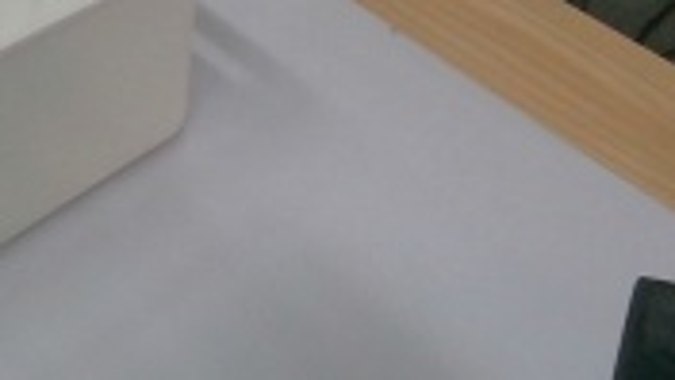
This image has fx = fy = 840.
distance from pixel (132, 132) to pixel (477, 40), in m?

~0.194 metres

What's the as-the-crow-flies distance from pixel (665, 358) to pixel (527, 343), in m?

~0.221 metres

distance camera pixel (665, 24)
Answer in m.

~1.435 metres

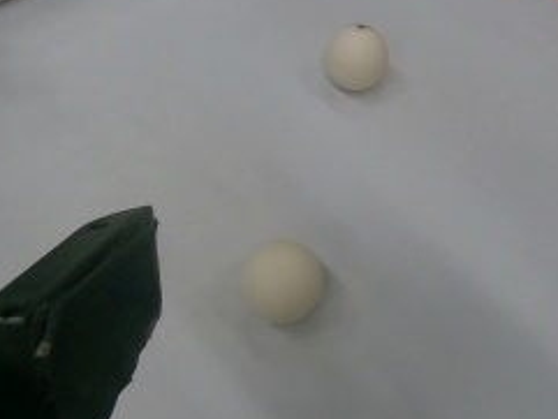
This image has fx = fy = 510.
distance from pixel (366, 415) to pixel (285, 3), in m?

~0.288 metres

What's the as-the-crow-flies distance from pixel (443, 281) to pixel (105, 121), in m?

~0.221 metres

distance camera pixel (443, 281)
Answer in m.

~0.259 metres

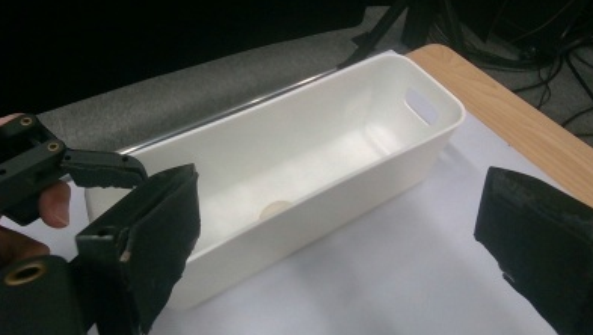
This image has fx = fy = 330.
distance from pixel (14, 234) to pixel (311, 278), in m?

~0.209 metres

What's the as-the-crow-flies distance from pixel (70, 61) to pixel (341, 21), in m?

~0.970 metres

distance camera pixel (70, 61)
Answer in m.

~1.029 metres

